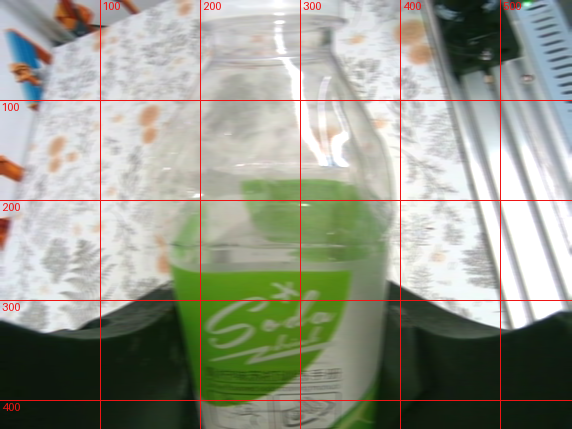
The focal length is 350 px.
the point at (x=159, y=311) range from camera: 3.2 in
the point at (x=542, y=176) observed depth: 13.3 in
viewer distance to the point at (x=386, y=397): 3.5 in
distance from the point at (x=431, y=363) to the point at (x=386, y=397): 1.2 in
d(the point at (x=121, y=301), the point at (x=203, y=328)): 17.3 in
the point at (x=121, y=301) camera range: 18.1 in
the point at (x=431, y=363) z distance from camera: 2.6 in
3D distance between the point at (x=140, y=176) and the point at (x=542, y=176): 19.8 in
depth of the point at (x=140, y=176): 20.7 in
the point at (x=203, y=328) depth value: 3.1 in
